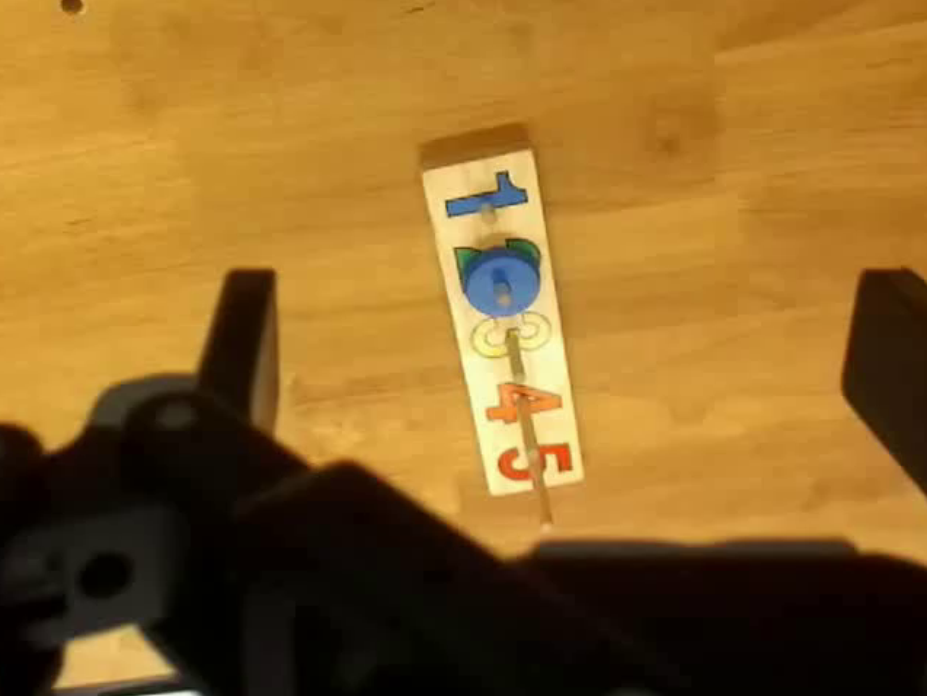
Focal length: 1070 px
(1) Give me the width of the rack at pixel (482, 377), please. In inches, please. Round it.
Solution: 2 in
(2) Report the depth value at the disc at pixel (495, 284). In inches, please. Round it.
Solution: 21 in
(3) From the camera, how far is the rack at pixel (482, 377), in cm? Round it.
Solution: 57 cm
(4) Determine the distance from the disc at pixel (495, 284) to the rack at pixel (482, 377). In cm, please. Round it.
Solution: 7 cm
